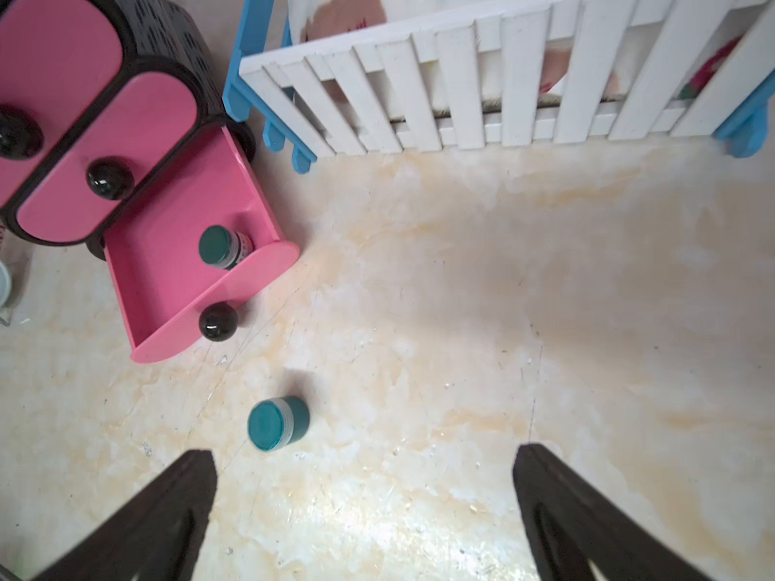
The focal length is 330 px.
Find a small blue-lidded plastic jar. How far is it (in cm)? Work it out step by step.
Position in the image: (277, 422)
Endpoints: (248, 430), (309, 415)
Apparent size = √((309 - 248)² + (430 - 415)²) = 63 px
True size ≈ 4.5 cm
Depth = focal length × true size / apparent size = 330 × 4.5 / 63 = 23.6 cm
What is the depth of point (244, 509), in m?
0.267
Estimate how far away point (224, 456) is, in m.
0.284
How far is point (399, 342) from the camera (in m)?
0.243
